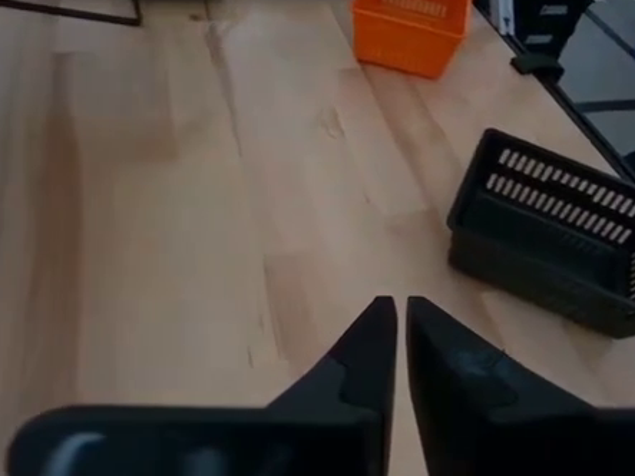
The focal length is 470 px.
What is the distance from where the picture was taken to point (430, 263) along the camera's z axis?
328 millimetres

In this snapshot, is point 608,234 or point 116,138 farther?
point 116,138

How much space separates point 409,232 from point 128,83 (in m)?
0.28

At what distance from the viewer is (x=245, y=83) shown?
437 mm

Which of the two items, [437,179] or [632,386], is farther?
[437,179]

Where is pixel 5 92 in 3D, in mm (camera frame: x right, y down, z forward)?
(-252, -118, 401)

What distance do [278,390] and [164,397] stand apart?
0.06 meters

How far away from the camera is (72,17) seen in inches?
18.72

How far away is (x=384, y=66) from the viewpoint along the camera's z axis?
473mm

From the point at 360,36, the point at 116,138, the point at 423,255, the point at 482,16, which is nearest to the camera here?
the point at 423,255

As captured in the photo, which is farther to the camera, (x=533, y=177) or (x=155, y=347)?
(x=533, y=177)

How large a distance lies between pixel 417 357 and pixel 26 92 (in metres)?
0.43

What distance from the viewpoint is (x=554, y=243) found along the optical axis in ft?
1.14

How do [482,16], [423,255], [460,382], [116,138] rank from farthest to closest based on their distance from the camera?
[482,16] → [116,138] → [423,255] → [460,382]

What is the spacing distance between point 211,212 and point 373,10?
328 millimetres

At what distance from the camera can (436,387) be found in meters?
0.08

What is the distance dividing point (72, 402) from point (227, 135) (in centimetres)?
22.6

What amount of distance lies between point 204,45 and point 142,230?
233 mm

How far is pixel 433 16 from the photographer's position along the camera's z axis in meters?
0.54

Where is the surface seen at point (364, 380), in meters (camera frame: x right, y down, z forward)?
(0.007, 0.020, 0.065)

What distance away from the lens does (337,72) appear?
0.46 meters

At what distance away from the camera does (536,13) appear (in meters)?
0.65

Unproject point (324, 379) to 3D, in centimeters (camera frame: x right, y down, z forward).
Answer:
(0.1, 2.0, 6.7)
